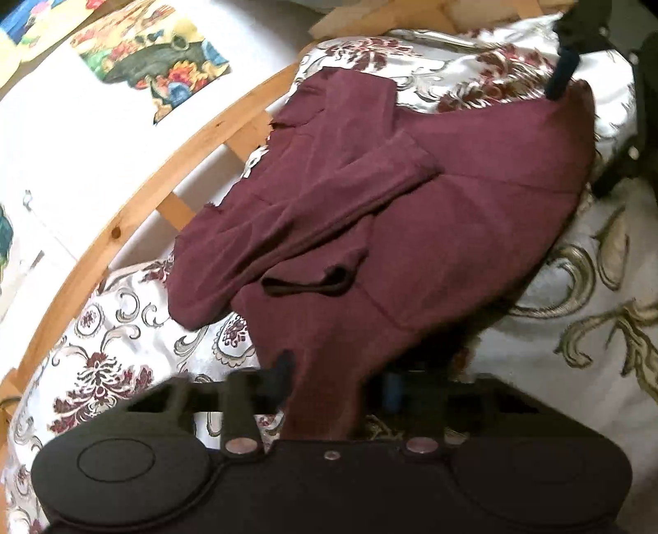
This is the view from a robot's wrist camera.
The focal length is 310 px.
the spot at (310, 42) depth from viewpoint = 668 mm
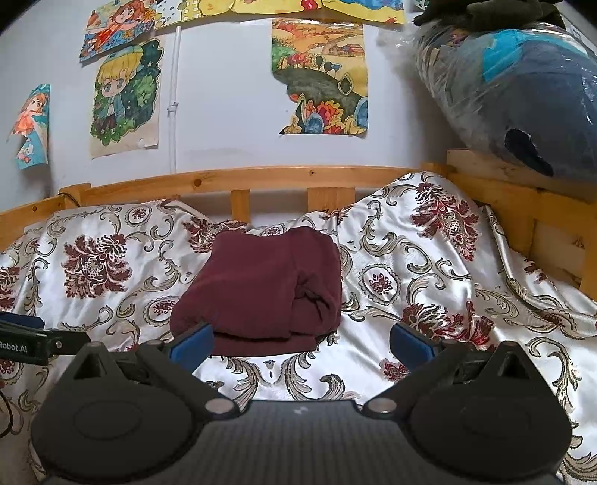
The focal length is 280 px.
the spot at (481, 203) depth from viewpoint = 514 mm
